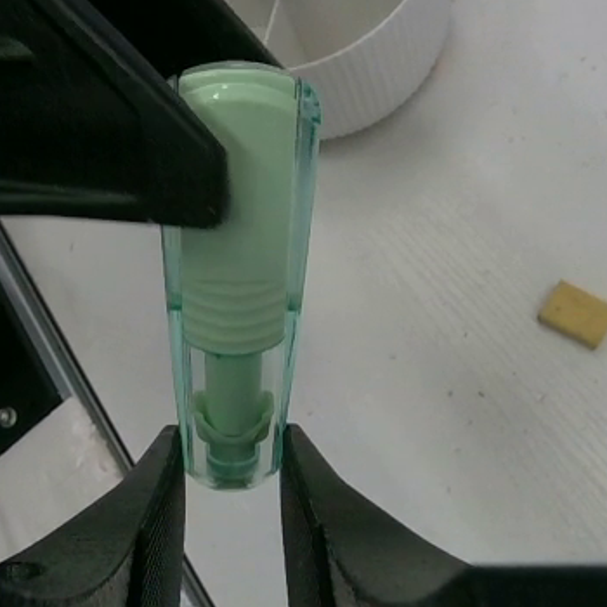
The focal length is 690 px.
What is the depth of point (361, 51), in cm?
32.4
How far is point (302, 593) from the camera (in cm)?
9.9
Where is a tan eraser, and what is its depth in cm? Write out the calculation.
Location: (576, 314)
Opposite edges: (567, 337), (589, 293)
Span in the image = √((589 - 567)² + (337 - 293)²) = 49 px
Actual span ≈ 2.4 cm
Distance = focal length × actual span / span in the image = 690 × 2.4 / 49 = 33.8 cm
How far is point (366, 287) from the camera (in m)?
0.392
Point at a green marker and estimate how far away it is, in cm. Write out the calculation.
Location: (236, 273)
Opposite edges: (165, 270), (303, 283)
Span in the image = √((303 - 165)² + (283 - 270)²) = 139 px
Actual span ≈ 2.5 cm
Distance = focal length × actual span / span in the image = 690 × 2.5 / 139 = 12.4 cm
